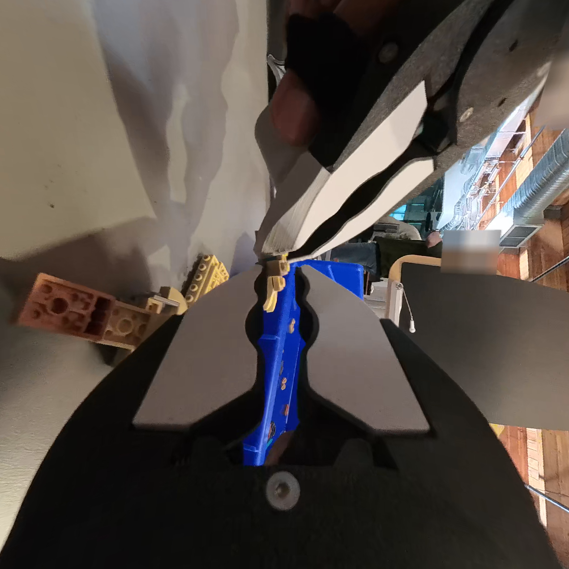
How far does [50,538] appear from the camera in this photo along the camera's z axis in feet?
0.151

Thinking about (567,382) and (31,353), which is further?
(567,382)

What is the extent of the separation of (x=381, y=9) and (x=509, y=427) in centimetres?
606.4

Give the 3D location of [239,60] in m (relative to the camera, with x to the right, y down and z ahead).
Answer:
(-0.035, -0.170, 0.223)

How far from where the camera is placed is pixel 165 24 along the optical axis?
14.9 cm

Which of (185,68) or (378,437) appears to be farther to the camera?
(185,68)

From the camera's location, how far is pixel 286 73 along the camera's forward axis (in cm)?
11.3

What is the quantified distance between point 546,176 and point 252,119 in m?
4.211

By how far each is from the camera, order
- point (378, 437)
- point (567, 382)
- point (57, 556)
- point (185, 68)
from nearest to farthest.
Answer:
1. point (57, 556)
2. point (378, 437)
3. point (185, 68)
4. point (567, 382)

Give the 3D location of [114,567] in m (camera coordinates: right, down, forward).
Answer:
(-0.024, 0.040, 0.041)

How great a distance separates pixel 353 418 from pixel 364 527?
0.071 feet

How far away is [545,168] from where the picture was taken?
3.221m

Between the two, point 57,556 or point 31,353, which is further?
point 31,353

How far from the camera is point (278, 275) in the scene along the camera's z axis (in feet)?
0.470

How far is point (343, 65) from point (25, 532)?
145 millimetres

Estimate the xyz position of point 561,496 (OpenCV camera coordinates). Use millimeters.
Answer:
(3164, 2421, 3334)

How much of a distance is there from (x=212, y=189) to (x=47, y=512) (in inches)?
7.32

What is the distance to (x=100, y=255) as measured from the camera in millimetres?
125

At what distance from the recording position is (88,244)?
0.392 ft

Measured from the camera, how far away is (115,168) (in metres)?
0.128

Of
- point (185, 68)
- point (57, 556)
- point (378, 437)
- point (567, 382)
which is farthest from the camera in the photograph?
point (567, 382)

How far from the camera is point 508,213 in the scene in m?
3.985

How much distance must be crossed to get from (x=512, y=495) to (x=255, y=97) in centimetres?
29.3
